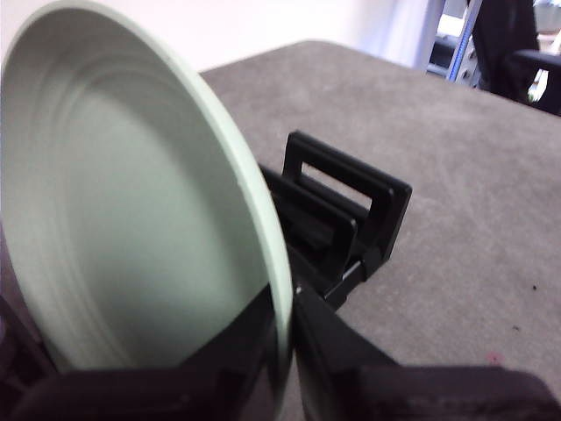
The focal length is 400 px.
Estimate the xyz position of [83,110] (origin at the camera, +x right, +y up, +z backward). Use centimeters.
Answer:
(-8.4, 4.2, -16.5)

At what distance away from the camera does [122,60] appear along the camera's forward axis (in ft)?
0.467

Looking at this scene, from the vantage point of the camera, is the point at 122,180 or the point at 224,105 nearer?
the point at 122,180

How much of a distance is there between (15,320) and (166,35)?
462mm

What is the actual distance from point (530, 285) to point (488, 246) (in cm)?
4.8

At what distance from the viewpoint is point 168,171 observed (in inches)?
5.92

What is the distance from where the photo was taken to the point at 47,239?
200 millimetres

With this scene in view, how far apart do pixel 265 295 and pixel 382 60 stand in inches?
27.42

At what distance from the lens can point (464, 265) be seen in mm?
346

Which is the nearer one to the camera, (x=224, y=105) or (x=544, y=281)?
(x=544, y=281)

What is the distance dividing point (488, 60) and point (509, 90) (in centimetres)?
10.9

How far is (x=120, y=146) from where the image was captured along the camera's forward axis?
16.0cm

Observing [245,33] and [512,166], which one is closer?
[512,166]

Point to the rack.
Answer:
[351,193]

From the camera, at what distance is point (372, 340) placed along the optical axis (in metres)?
0.284

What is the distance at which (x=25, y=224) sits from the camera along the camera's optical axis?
19.9 cm

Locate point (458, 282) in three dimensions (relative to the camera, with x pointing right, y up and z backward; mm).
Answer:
(141, -59, -330)

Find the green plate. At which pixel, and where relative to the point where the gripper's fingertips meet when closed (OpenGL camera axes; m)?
(131, 193), offset (-0.063, 0.034, -0.029)

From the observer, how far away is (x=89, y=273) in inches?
7.59
